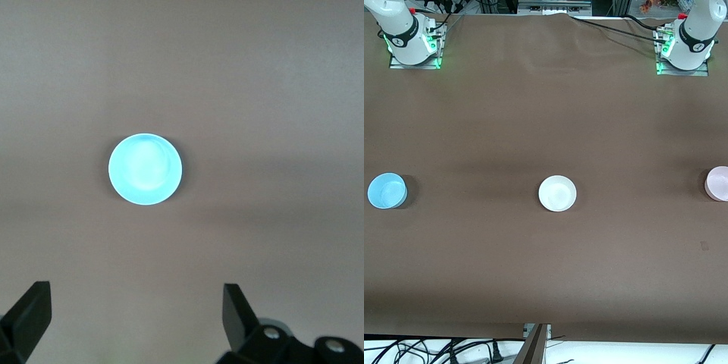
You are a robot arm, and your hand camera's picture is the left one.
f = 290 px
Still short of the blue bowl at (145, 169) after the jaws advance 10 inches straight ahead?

yes

